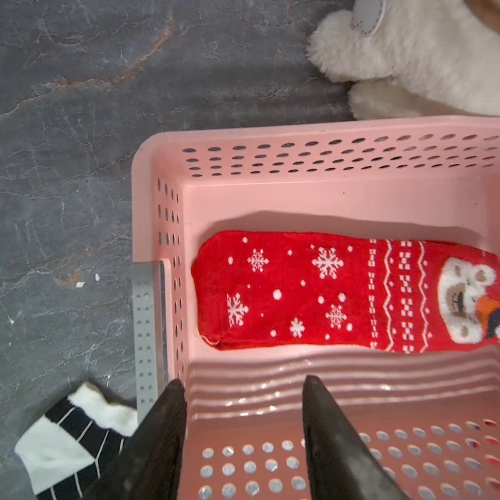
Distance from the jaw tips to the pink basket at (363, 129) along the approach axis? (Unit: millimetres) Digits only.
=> 107
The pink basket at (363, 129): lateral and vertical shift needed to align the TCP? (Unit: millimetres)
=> 69 to the right and 68 up
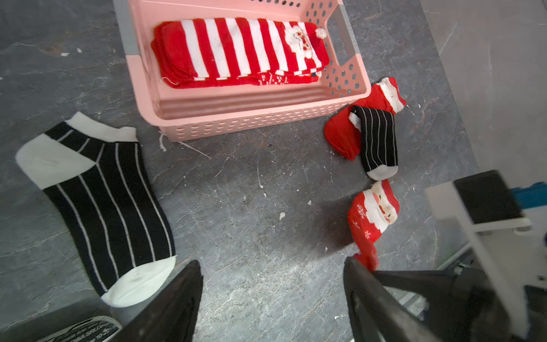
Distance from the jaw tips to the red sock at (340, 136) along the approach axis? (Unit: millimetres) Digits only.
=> 265
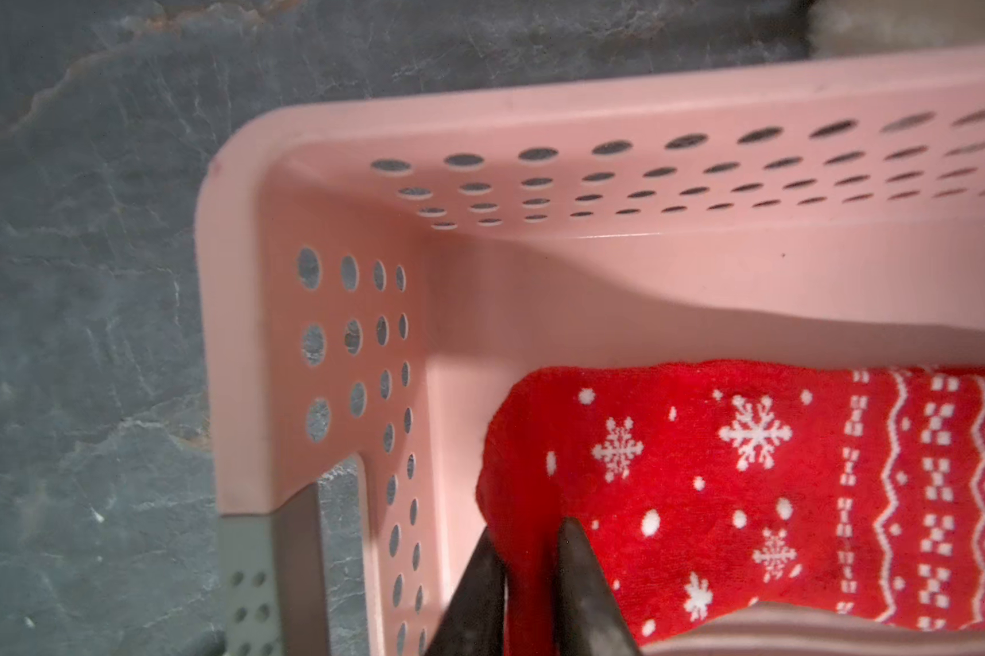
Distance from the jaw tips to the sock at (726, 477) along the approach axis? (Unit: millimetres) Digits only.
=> 31
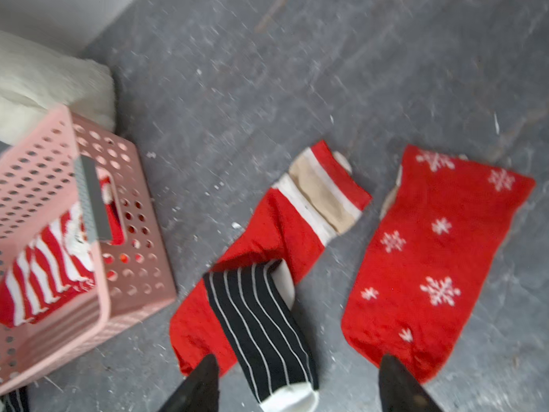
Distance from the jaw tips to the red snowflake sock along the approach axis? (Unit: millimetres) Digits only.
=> 93
